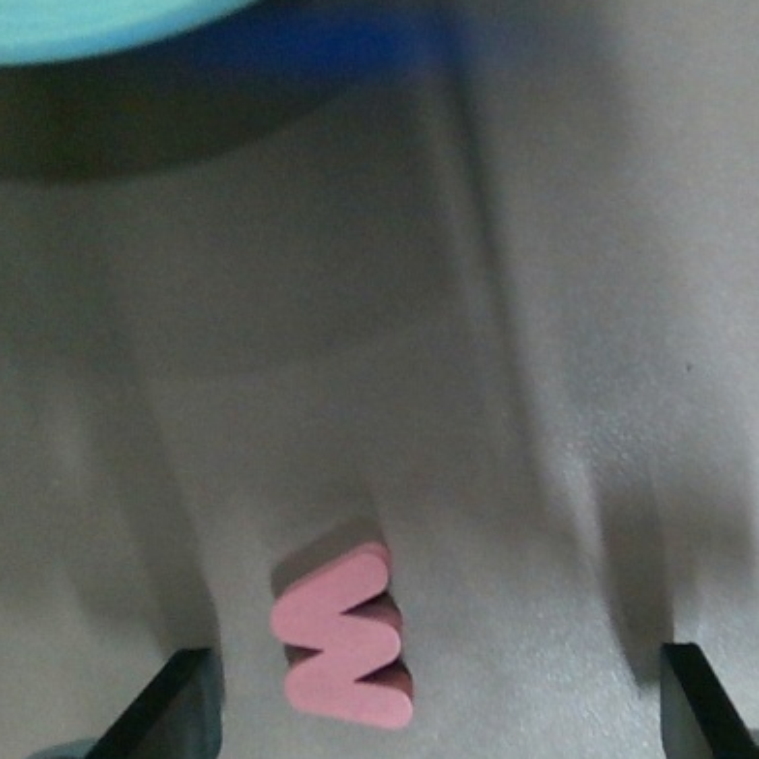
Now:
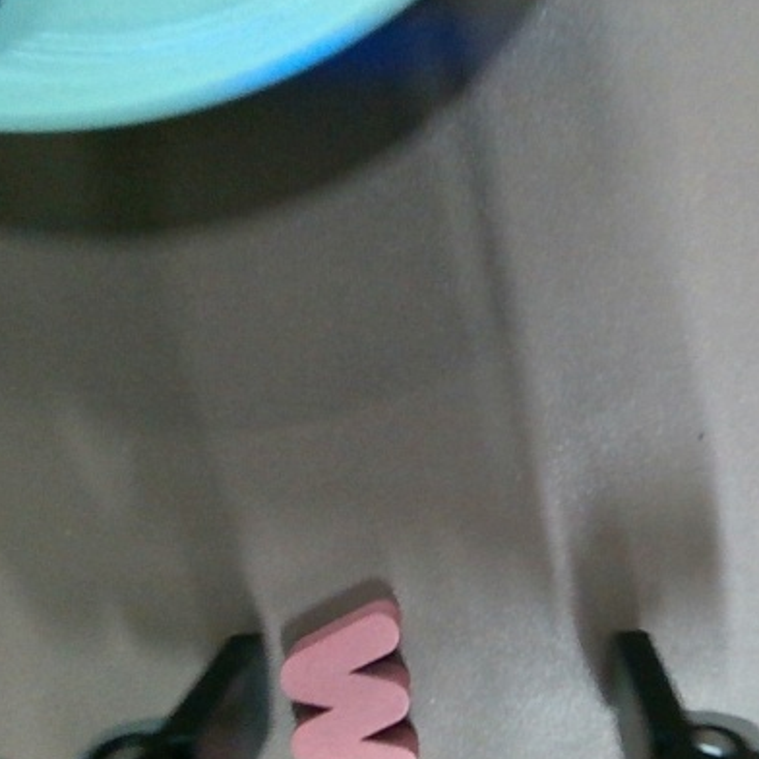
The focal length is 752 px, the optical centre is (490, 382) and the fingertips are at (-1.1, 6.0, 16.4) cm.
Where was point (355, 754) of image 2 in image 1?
[348, 696]
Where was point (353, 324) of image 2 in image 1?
[332, 264]
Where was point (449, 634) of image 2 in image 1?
[441, 576]
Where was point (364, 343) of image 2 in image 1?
[344, 283]
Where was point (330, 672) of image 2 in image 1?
[320, 614]
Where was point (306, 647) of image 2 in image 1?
[296, 590]
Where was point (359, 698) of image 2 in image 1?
[350, 639]
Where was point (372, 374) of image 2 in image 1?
[353, 314]
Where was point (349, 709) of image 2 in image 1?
[341, 651]
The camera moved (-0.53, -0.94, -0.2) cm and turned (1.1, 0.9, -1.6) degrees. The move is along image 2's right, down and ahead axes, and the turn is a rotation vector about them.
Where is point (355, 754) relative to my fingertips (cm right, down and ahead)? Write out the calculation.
In image 1: (348, 696)
Lens distortion: small
Corrected for the turn = (348, 696) rotated by (-1.1, -0.9, 1.6) degrees = (325, 710)
Parallax in y = 710 - 754 = -44 px
Pixels from centre = 710 - 382 = 328 px
Depth = (focal length * move down - pixels from centre * move ahead) / parallax = (752 * (-0.94) - 328 * (-0.2)) / (-44) = (-706.88 - (-65.6)) / (-44) = -641.28 / (-44) = 14.6 cm
Right of the camera = (x - centre x) * depth / focal length = (355 - 490) * 14.6 / 752 = -2.6 cm
Down from the camera = (y - centre y) * depth / focal length = (754 - 382) * 14.6 / 752 = 7.2 cm
Offset = (right, down, depth) - fingertips = (-2.6, 7.2, 14.6) - (-1.1, 6.0, 16.4) = (-1.5, 1.2, -1.8) cm
Would closing now pinch that exact spot? maybe
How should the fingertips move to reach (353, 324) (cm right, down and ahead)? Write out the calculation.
In image 1: (332, 264)
Lens distortion: small
Corrected for the turn = (332, 264) rotated by (-1.1, -0.9, 1.6) degrees = (323, 274)
Parallax in y = 274 - 324 = -50 px
Pixels from centre = 274 - 382 = -108 px
Depth = (focal length * move down - pixels from centre * move ahead) / parallax = (752 * (-0.94) - (-108) * (-0.2)) / (-50) = (-706.88 - 21.6) / (-50) = -728.48 / (-50) = 14.6 cm
Right of the camera = (x - centre x) * depth / focal length = (353 - 490) * 14.6 / 752 = -2.7 cm
Down from the camera = (y - centre y) * depth / focal length = (324 - 382) * 14.6 / 752 = -1.1 cm
Offset = (right, down, depth) - fingertips = (-2.7, -1.1, 14.6) - (-1.1, 6.0, 16.4) = (-1.6, -7.1, -1.8) cm
Would closing now pinch that exact spot? no
